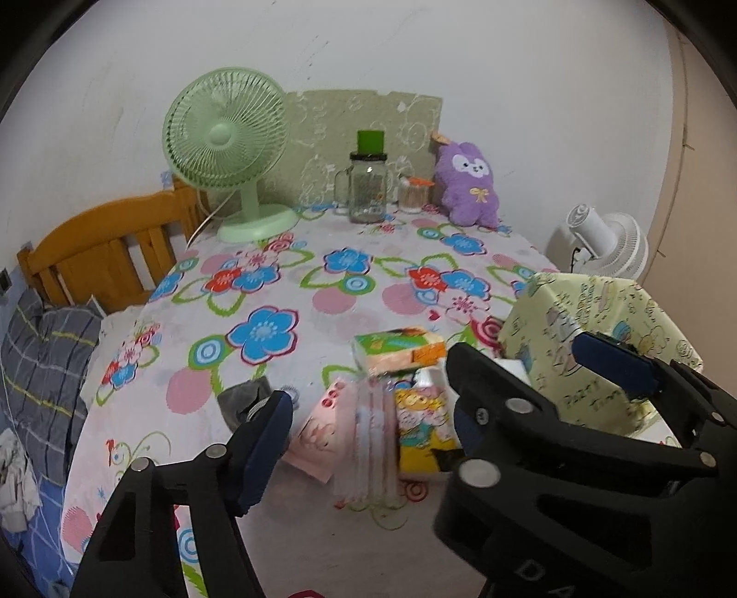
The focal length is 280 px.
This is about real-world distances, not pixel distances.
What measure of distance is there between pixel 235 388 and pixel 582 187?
102.7 cm

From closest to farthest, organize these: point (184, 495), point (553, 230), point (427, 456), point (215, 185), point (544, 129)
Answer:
point (184, 495)
point (427, 456)
point (215, 185)
point (544, 129)
point (553, 230)

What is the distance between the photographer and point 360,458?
0.186 m

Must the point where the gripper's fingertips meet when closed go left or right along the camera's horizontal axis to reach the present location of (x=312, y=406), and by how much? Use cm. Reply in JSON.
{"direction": "left", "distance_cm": 5.0}

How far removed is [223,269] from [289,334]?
20.4 cm

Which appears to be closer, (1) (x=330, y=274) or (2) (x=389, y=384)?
(2) (x=389, y=384)

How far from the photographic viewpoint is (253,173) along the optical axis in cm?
38.5

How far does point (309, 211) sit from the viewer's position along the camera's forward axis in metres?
0.591

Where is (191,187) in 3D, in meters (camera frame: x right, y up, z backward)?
(-0.402, 0.299, -0.489)

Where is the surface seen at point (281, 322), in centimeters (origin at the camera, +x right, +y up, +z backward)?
(-10.1, -0.1, -30.9)

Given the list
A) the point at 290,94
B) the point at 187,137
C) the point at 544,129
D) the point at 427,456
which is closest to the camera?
the point at 427,456

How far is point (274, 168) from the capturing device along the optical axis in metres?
0.548

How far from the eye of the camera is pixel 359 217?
20.53 inches

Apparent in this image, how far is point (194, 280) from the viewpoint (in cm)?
37.6

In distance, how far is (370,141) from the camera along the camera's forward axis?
439 millimetres

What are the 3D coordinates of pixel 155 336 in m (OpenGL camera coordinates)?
(-0.270, -0.018, -0.280)

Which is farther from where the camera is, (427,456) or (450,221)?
(450,221)

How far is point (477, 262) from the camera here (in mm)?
428

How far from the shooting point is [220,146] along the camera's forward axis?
1.033 ft

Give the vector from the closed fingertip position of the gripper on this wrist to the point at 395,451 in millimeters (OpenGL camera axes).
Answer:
(17, -58, -56)

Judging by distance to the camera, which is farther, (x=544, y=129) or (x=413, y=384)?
(x=544, y=129)

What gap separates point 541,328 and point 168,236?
0.800 metres

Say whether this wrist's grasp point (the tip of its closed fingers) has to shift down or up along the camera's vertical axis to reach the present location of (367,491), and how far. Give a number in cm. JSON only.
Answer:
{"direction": "down", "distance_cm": 8.3}

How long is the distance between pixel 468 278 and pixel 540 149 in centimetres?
55.8

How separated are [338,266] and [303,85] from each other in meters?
0.434

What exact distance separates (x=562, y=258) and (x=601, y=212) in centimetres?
24.9

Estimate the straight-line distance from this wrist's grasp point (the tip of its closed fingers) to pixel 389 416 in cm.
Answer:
8.5
